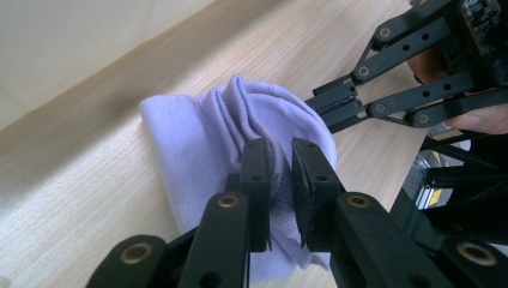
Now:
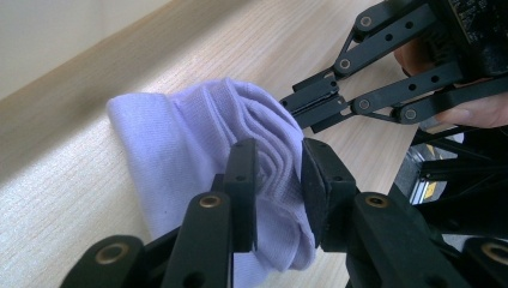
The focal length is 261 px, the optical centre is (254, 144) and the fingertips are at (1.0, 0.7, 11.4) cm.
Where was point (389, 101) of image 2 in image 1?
[404, 106]
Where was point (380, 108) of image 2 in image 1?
[395, 112]
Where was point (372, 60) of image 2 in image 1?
[388, 68]
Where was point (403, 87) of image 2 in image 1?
[417, 93]
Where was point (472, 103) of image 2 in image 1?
[482, 111]
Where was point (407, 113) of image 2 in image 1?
[420, 117]
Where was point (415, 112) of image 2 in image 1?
[427, 116]
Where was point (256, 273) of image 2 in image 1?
[276, 269]
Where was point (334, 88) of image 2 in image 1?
[353, 93]
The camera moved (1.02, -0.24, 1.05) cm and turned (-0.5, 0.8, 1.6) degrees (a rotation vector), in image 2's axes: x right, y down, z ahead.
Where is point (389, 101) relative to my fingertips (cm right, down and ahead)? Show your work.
Same point in image 1: (404, 106)
Lens distortion: small
Without the rotation = (404, 106) rotated by (0.5, -0.8, -1.6) degrees = (398, 100)
Parallax in x = 398 - 389 = 9 px, too small to triangulate
Depth by eye ~ 12.4 cm
Right of the camera = (x - centre x) * depth / focal length = (389 - 254) * 12.4 / 261 = 6.4 cm
Down from the camera = (y - centre y) * depth / focal length = (101 - 144) * 12.4 / 261 = -2.0 cm
From the fingertips = (right, down, depth) - fingertips = (6.4, -2.0, 12.4) - (1.0, 0.7, 11.4) = (5.4, -2.7, 1.0) cm
Is that point where the fingertips would close? no
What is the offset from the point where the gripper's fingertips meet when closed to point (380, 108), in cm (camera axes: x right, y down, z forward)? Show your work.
Same point in image 1: (395, 112)
Lens distortion: small
Without the rotation = (395, 112) rotated by (0.5, -0.8, -1.6) degrees = (390, 106)
Parallax in x = 390 - 380 = 10 px
Pixels from centre = 390 - 254 = 136 px
Depth = (focal length * move right - pixels from centre * move ahead) / parallax = (261 * 1.02 - 136 * 1.05) / 10 = (266.22 - 142.8) / 10 = 123.42 / 10 = 12.3 cm
Right of the camera = (x - centre x) * depth / focal length = (380 - 254) * 12.3 / 261 = 5.9 cm
Down from the camera = (y - centre y) * depth / focal length = (108 - 144) * 12.3 / 261 = -1.7 cm
From the fingertips = (right, down, depth) - fingertips = (5.9, -1.7, 12.3) - (1.0, 0.7, 11.4) = (4.9, -2.4, 0.9) cm
Is that point where the fingertips would close? no
